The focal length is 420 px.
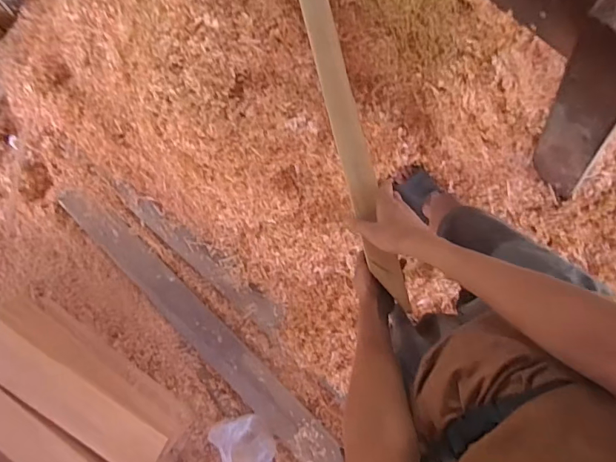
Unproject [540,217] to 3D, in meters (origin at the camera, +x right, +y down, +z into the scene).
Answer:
(0.707, -0.040, 1.317)

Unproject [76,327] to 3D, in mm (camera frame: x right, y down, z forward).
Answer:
(-860, 358, 1540)

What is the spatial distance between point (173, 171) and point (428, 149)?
83.0 cm

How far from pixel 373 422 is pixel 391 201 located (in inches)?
12.60

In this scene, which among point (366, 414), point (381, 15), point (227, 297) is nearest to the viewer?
point (366, 414)

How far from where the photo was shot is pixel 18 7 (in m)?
1.590

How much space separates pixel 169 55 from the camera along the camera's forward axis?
125.4 cm

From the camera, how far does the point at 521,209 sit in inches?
52.28

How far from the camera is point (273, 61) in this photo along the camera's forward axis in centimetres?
132.4

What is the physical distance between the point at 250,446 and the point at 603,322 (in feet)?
4.357

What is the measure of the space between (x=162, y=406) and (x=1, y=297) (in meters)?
0.779

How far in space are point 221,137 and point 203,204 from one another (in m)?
0.282

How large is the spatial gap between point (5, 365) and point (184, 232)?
0.723m

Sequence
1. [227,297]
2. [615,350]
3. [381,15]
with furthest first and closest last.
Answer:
[227,297] > [381,15] > [615,350]

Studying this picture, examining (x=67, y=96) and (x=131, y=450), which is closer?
(x=131, y=450)

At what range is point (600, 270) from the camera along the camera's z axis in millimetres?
1337

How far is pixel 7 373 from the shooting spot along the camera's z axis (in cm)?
135.3

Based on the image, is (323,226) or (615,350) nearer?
(615,350)

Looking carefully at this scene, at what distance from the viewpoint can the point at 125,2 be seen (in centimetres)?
137.5

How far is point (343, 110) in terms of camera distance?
0.680m

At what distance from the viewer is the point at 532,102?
1126mm

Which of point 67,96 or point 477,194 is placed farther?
point 67,96

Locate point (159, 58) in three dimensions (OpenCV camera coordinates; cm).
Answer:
(-44.3, -51.2, 126.4)
